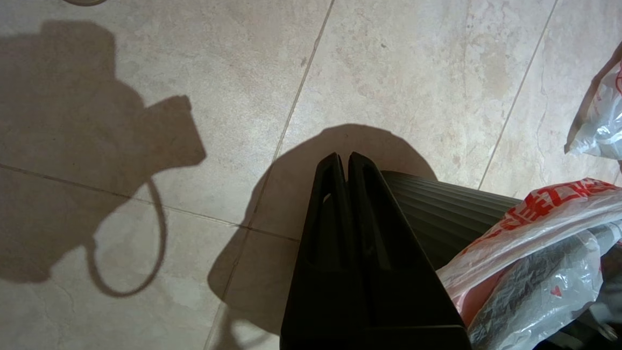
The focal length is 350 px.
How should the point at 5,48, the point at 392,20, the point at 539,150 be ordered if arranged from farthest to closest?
the point at 539,150, the point at 392,20, the point at 5,48

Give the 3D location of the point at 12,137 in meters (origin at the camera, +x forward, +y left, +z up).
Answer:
(0.309, 0.263, 0.033)

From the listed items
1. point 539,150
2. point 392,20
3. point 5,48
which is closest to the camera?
point 5,48

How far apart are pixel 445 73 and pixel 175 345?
0.47 metres

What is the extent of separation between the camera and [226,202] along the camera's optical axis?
0.39 meters

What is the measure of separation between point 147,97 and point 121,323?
9.63 inches

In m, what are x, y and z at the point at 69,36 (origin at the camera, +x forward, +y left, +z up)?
(0.306, 0.211, 0.121)

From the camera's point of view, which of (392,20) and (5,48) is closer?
(5,48)

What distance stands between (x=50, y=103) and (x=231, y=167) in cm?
16.9

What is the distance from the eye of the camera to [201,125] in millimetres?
359

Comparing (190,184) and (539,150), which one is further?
(539,150)

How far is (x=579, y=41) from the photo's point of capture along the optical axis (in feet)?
1.72

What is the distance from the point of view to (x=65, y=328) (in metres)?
0.36

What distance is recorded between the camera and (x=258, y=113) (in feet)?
1.24

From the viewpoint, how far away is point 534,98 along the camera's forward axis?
1.689 ft

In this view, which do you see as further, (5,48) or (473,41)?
(473,41)

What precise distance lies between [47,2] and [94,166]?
14.3 centimetres

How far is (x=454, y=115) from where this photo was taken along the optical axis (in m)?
0.47

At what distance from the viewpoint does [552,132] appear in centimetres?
54.2

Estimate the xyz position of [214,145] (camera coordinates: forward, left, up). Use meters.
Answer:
(0.368, 0.101, 0.031)

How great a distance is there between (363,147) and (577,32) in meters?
0.39

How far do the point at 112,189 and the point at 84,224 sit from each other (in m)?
0.04

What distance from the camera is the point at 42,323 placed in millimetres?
351
